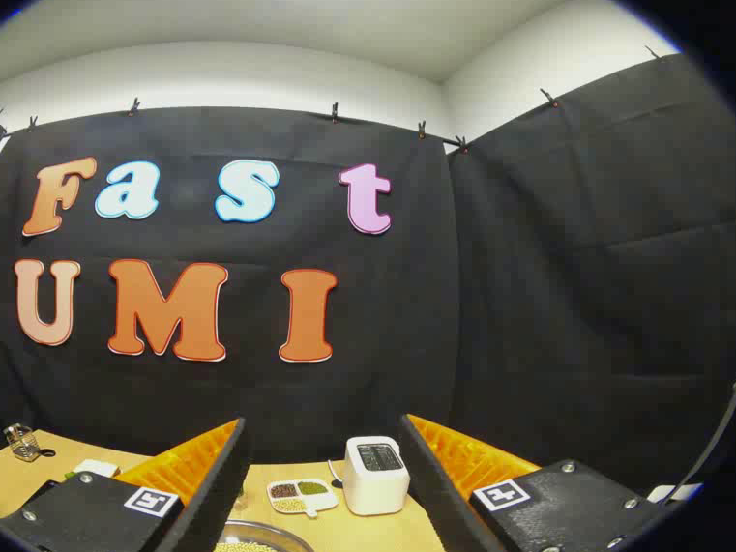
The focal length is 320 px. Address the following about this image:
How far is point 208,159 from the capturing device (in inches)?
32.74

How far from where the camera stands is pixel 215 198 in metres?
0.813

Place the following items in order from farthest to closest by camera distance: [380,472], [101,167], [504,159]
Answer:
[504,159]
[101,167]
[380,472]

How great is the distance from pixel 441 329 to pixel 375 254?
0.366 meters

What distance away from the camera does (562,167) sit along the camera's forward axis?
2.698 ft

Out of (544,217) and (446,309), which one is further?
(446,309)

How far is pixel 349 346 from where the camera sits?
901 millimetres

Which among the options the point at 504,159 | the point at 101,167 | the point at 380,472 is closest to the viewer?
the point at 380,472

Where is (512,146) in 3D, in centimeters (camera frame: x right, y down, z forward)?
(58.4, -56.8, 102.2)

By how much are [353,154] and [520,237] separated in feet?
2.185

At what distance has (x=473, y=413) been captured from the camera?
2.980 ft

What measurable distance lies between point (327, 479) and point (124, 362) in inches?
25.86

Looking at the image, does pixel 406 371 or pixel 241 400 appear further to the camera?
pixel 406 371

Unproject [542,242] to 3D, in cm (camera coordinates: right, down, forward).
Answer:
(56.1, -12.4, 87.3)

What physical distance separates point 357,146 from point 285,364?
889mm

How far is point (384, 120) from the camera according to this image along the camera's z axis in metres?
1.966

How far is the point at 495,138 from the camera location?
1.108m

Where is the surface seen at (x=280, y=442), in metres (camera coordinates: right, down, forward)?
(-0.239, 0.561, 0.769)

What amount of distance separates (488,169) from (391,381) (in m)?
0.972

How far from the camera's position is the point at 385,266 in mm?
998

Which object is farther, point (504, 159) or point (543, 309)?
point (504, 159)

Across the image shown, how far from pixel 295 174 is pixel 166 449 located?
106.0 centimetres

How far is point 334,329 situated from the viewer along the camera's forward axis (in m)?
0.893
